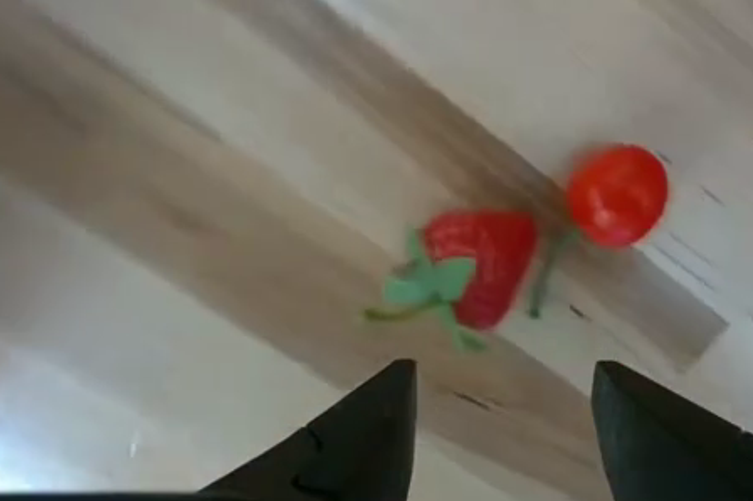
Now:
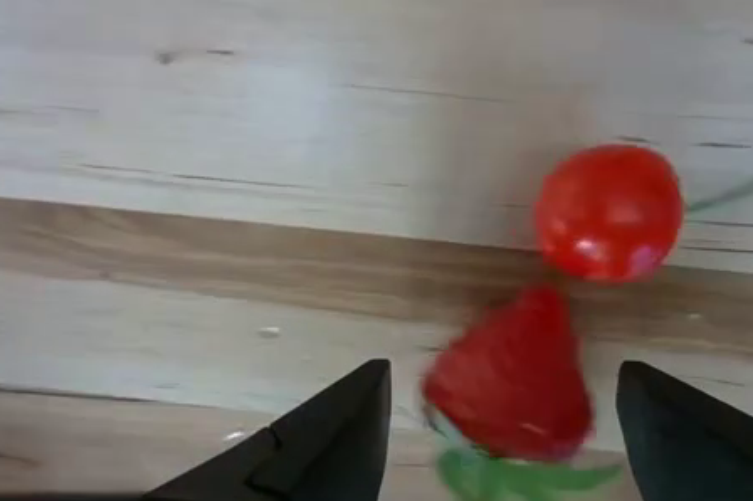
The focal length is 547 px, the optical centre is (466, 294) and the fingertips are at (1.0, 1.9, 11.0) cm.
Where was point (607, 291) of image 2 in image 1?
[590, 244]
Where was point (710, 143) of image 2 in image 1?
[704, 188]
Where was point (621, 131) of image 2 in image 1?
[658, 149]
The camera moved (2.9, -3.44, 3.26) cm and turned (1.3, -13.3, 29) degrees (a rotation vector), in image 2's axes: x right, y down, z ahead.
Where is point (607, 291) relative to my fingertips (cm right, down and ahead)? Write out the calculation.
Same point in image 1: (590, 244)
Lens distortion: small
Without the rotation = (590, 244) rotated by (-1.3, 13.3, -29) degrees = (686, 162)
Shift in y = 162 - 291 = -129 px
Pixels from centre = 162 - 294 = -132 px
Depth = (focal length · move down - pixels from centre · move ahead) / shift = (547 · (-3.44) - (-132) · 3.26) / (-129) = (-1881.68 - (-430.32)) / (-129) = -1451.36 / (-129) = 11.3 cm
Right of the camera = (x - centre x) · depth / focal length = (607 - 466) · 11.3 / 547 = 2.9 cm
Down from the camera = (y - centre y) · depth / focal length = (291 - 294) · 11.3 / 547 = -0.1 cm
Offset = (right, down, depth) - fingertips = (2.9, -0.1, 11.3) - (1.0, 1.9, 11.0) = (1.9, -2.0, 0.3) cm
Would the fingertips close on that exact spot? maybe
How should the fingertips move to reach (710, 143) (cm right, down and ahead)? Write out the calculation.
Same point in image 1: (704, 188)
Lens distortion: small
Without the rotation = (704, 188) rotated by (-1.3, 13.3, -29) degrees = (773, 40)
Shift in y = 40 - 143 = -103 px
Pixels from centre = 40 - 294 = -254 px
Depth = (focal length · move down - pixels from centre · move ahead) / shift = (547 · (-3.44) - (-254) · 3.26) / (-103) = (-1881.68 - (-828.04)) / (-103) = -1053.64 / (-103) = 10.2 cm
Right of the camera = (x - centre x) · depth / focal length = (710 - 466) · 10.2 / 547 = 4.5 cm
Down from the camera = (y - centre y) · depth / focal length = (143 - 294) · 10.2 / 547 = -2.8 cm
Offset = (right, down, depth) - fingertips = (4.5, -2.8, 10.2) - (1.0, 1.9, 11.0) = (3.5, -4.7, -0.8) cm
Would the fingertips close on that exact spot? no
